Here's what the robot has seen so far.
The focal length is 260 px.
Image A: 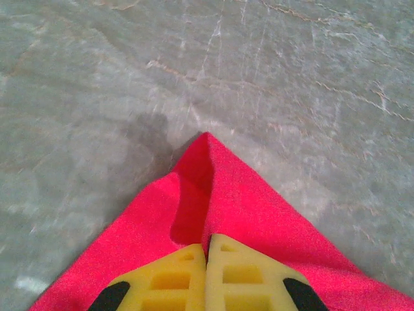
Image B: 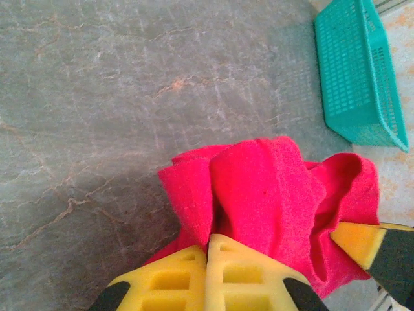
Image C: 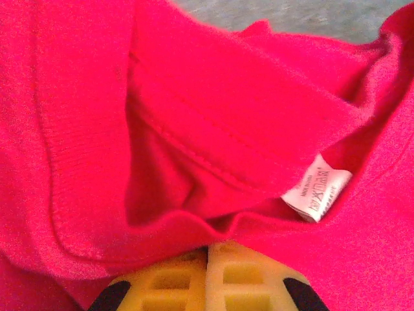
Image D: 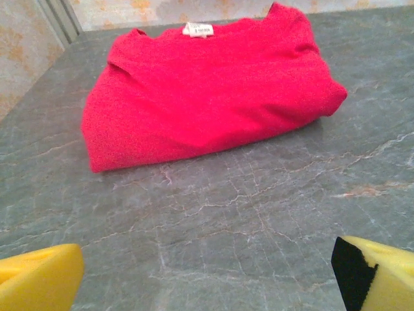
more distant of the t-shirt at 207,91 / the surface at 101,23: The surface at 101,23.
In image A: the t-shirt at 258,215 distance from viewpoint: 19.5 cm.
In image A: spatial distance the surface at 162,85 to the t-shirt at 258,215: 11.8 cm.
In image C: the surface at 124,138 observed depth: 8.0 cm.
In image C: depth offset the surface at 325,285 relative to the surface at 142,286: 5.7 cm.
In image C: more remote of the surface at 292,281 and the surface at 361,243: The surface at 361,243.
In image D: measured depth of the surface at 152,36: 39.9 cm.
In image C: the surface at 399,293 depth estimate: 12.8 cm.
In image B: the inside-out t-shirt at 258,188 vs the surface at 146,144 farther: The surface at 146,144.
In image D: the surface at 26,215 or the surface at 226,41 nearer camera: The surface at 26,215.
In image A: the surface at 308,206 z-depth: 20.9 cm.
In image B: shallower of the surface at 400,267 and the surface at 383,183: The surface at 400,267.
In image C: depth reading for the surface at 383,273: 12.8 cm.
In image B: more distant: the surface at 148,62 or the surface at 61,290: The surface at 148,62.
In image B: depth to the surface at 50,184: 16.8 cm.
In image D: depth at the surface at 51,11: 43.0 cm.
